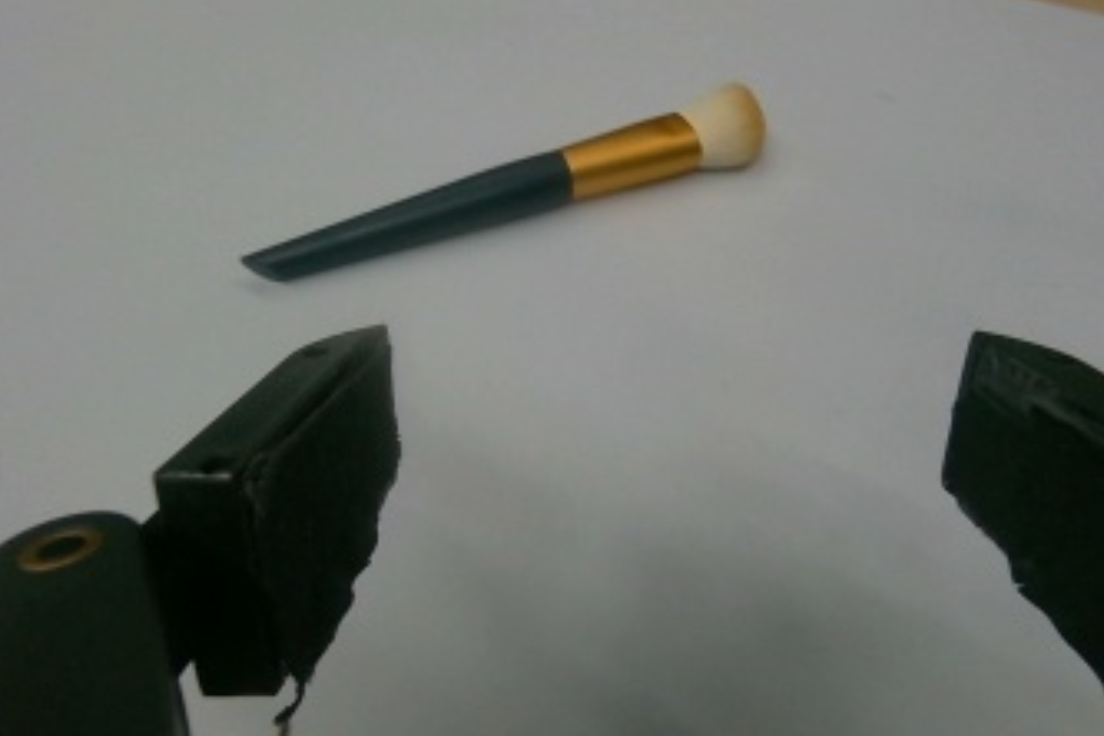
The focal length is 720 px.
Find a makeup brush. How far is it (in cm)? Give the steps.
Position in the image: (704, 137)
Edges: (311, 274), (762, 116)
Size in the image = sqrt((762 - 311)^2 + (274 - 116)^2) = 478 px
Physical size: about 15.3 cm
Depth = focal length * physical size / size in the image = 720 * 15.3 / 478 = 23.0 cm
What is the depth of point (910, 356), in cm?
19.9
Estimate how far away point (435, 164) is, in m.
0.24
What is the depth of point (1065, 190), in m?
0.25
